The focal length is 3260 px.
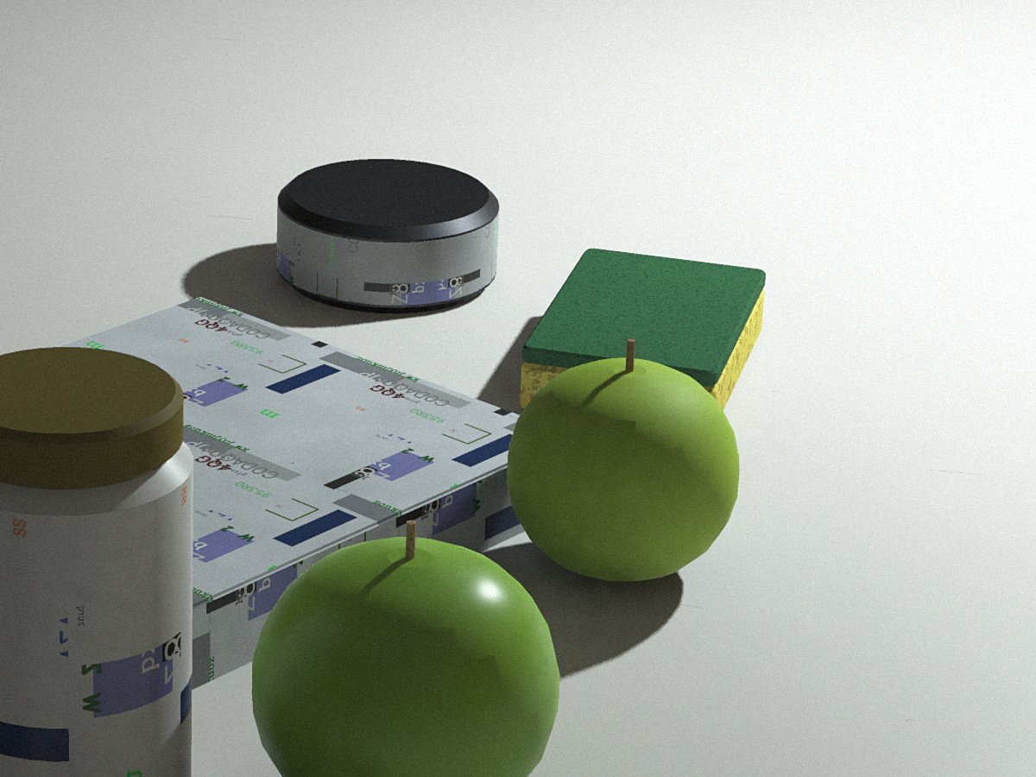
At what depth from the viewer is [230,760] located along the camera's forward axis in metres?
0.91

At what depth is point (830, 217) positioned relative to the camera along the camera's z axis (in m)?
1.35

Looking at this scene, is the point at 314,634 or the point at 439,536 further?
the point at 439,536

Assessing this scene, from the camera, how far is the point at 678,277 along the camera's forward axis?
3.950 ft

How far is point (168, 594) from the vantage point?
2.702 ft

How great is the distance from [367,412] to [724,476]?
134 mm

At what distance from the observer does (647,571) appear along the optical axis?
3.295 feet

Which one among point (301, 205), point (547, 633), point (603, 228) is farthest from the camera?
point (603, 228)

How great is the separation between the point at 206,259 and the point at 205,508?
0.29 m

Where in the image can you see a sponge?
(653, 311)

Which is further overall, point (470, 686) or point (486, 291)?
point (486, 291)

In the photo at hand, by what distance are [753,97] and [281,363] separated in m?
0.45

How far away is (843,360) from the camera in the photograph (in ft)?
3.95

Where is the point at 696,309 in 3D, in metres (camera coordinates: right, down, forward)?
(0.064, -0.028, 1.175)

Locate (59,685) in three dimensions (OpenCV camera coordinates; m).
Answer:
(-0.115, 0.074, 0.816)

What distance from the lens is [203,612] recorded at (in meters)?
0.94

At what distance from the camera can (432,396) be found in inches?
42.74

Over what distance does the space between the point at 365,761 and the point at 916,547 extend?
280 mm
